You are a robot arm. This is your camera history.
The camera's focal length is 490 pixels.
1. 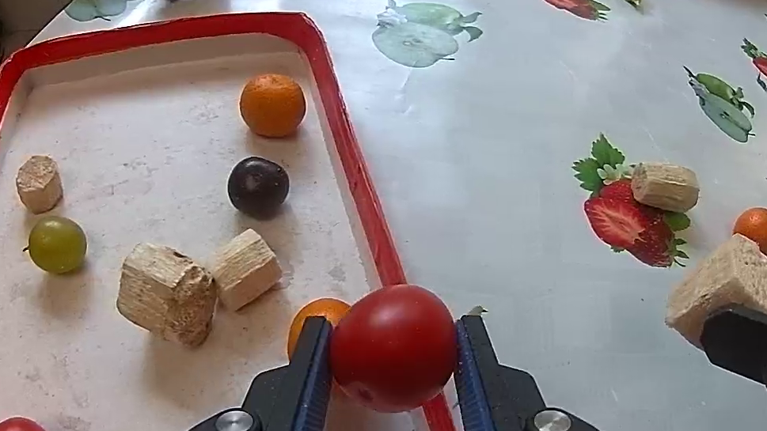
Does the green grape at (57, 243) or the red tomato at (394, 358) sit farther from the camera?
The more distant is the green grape.

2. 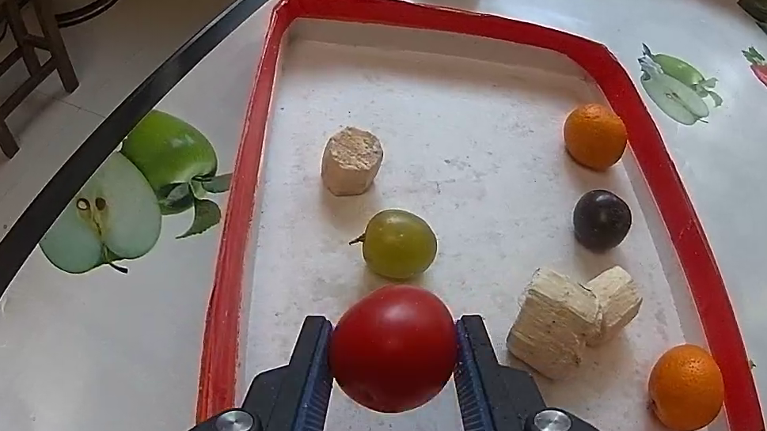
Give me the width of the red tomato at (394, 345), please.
About 3.2 centimetres.

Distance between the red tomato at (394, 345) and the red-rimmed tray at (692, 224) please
Looks like 17.7 centimetres.

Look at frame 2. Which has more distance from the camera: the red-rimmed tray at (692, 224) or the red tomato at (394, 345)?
The red-rimmed tray, it's more distant.

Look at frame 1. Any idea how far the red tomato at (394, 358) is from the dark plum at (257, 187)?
About 12.9 centimetres, straight-line.

